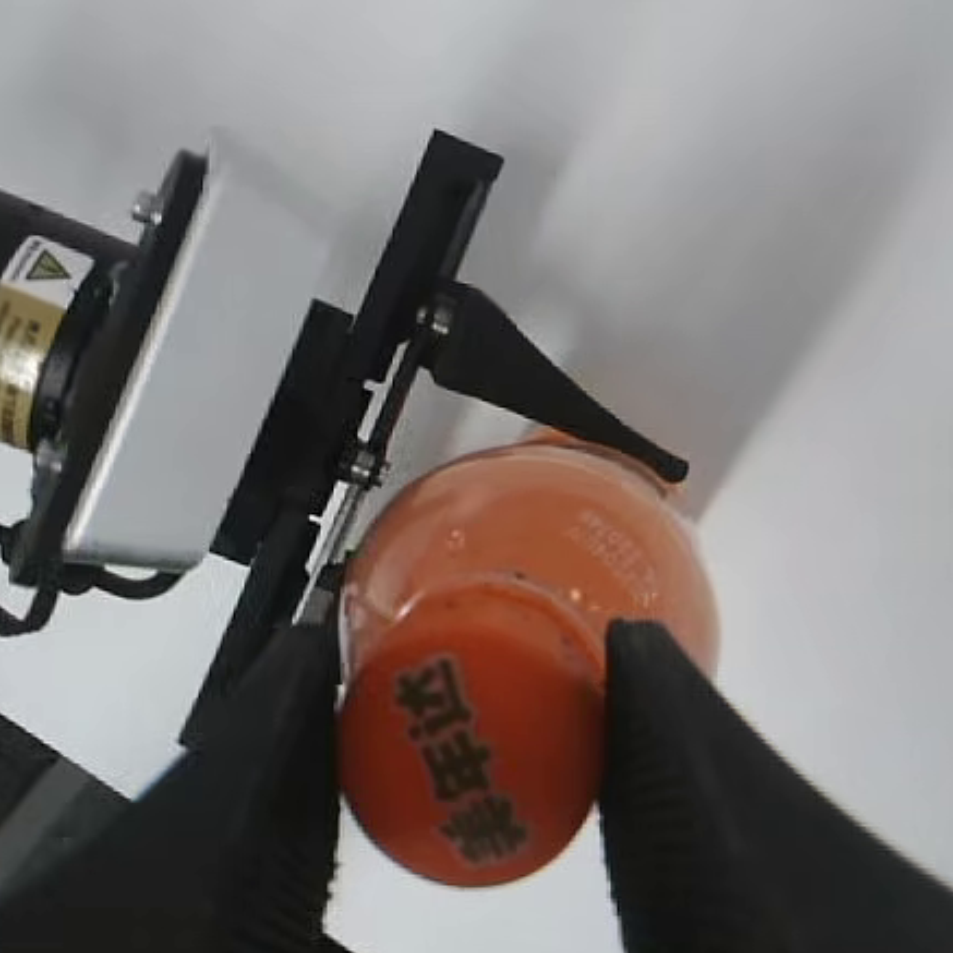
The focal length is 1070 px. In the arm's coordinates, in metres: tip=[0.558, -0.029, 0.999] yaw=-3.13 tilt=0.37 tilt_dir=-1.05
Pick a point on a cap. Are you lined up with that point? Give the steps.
Cap: at (472, 753)
Going straight down, the gripper lands at: (476, 707)
Error right in the picture ≈ 0.001 m
Error up in the picture ≈ -0.002 m
Picture right, in the arm's axes = (cos(yaw), sin(yaw)) = (cos(-3.13), sin(-3.13)) = (-1.000, -0.012)
Picture up, in the arm's axes = (-sin(yaw), cos(yaw)) = (0.012, -1.000)
Move = error right · picture right + error up · picture up = 0.001 · (-1.000, -0.012) + (-0.002) · (0.012, -1.000) = (-0.001, 0.002) m
Target = tip + move = (0.558, -0.029) + (-0.001, 0.002) = (0.557, -0.027) m
Length of the move = √((-0.001)² + 0.002²) = 0.002 m
Lined up (within 0.02 m)? 0.002 < 0.02, so yes
